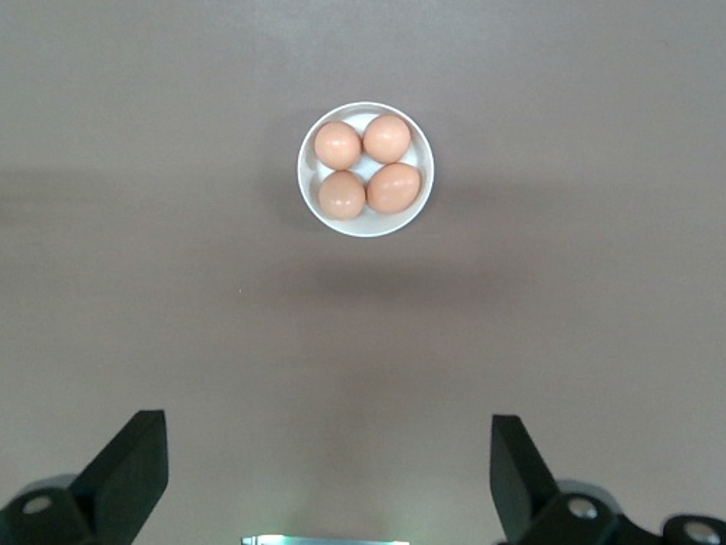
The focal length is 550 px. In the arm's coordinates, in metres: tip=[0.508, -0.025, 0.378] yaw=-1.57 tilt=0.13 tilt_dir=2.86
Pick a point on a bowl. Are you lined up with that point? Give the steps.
Bowl: at (371, 223)
Spot straight below the gripper: (367, 200)
Offset right in the image ≈ 0.003 m
Offset up in the image ≈ -0.021 m
Image right, in the arm's axes = (cos(yaw), sin(yaw)) = (cos(-1.57), sin(-1.57)) = (0.001, -1.000)
Image up, in the arm's axes = (-sin(yaw), cos(yaw)) = (1.000, 0.001)
Move = offset right × image right + offset up × image up = 0.003 × (0.001, -1.000) + (-0.021) × (1.000, 0.001) = (-0.021, -0.003) m
New position = tip + move = (0.508, -0.025) + (-0.021, -0.003) = (0.487, -0.028) m
Length of the move = √((-0.021)² + (-0.003)²) = 0.021 m
Lined up (within 0.02 m)? 0.021 ≥ 0.02, so no
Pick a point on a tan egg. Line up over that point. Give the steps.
Tan egg: at (387, 136)
Spot straight below the gripper: (367, 200)
Offset right in the image ≈ 0.018 m
Offset up in the image ≈ 0.059 m
Image right, in the arm's axes = (cos(yaw), sin(yaw)) = (cos(-1.57), sin(-1.57)) = (0.001, -1.000)
Image up, in the arm's axes = (-sin(yaw), cos(yaw)) = (1.000, 0.001)
Move = offset right × image right + offset up × image up = 0.018 × (0.001, -1.000) + 0.059 × (1.000, 0.001) = (0.059, -0.018) m
New position = tip + move = (0.508, -0.025) + (0.059, -0.018) = (0.567, -0.043) m
Length of the move = √(0.059² + (-0.018)²) = 0.062 m
Lined up to begin with (within 0.02 m)? 0.062 ≥ 0.02, so no
